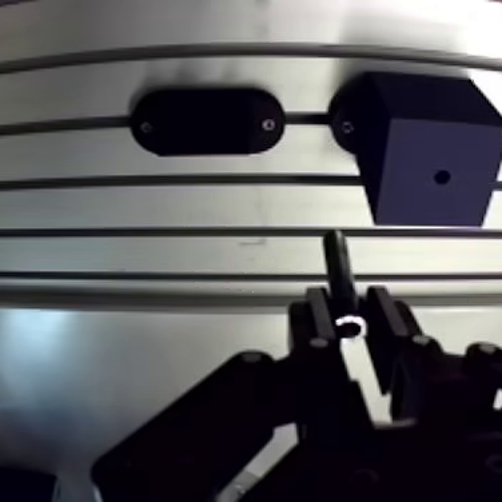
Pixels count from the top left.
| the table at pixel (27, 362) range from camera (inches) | 20.3 |
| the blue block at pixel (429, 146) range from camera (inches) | 10.8 |
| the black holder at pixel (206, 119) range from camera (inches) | 12.8 |
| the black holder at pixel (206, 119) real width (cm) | 4.7 |
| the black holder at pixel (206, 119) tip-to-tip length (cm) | 10.7 |
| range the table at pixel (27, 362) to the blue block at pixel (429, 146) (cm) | 46.1 |
